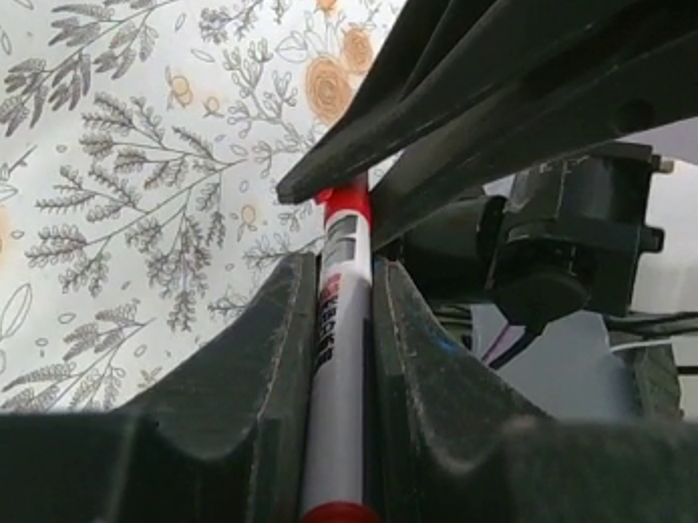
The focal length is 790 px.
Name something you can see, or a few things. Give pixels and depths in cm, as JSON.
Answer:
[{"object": "red marker", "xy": [336, 389], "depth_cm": 11.1}]

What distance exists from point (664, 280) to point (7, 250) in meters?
0.285

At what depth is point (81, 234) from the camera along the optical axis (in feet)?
1.003

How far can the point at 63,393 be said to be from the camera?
298 millimetres

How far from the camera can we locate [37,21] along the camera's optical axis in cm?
29.2

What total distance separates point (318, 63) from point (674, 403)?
61.5 cm

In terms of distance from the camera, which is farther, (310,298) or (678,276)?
(678,276)

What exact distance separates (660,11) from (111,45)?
0.232 m

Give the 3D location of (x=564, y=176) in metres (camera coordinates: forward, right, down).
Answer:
(0.388, 0.107, -0.043)

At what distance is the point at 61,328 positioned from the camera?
0.977 ft

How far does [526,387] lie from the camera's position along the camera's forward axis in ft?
1.990

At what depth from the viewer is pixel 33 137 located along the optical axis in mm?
290

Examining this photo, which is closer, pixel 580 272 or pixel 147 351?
pixel 147 351

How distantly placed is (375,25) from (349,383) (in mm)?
394

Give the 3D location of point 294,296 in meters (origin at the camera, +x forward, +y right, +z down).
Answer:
(0.120, -0.008, 0.005)

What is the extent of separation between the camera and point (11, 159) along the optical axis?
28.3cm

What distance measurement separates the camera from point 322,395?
110 millimetres

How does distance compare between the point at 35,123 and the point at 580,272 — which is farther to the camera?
the point at 580,272
